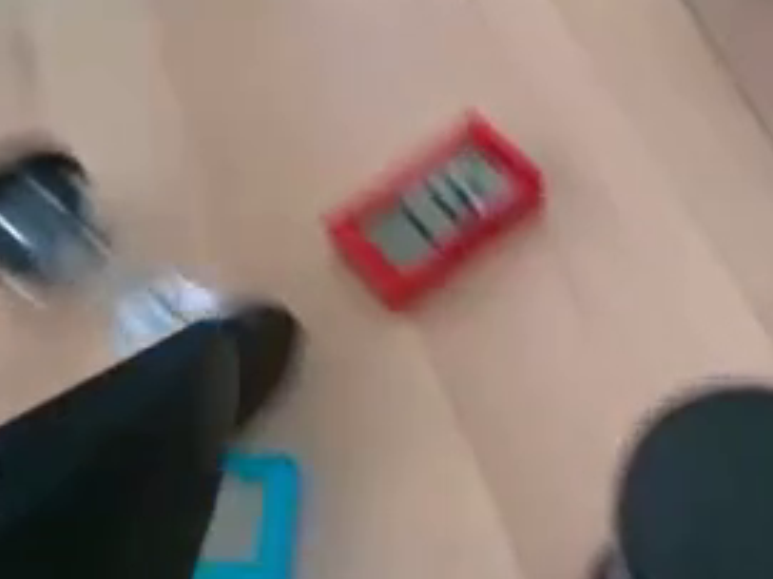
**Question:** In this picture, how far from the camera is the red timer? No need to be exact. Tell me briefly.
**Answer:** 11 inches or so.

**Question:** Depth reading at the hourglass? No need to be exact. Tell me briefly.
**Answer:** About 6 inches.

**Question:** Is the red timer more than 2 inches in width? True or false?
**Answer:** false

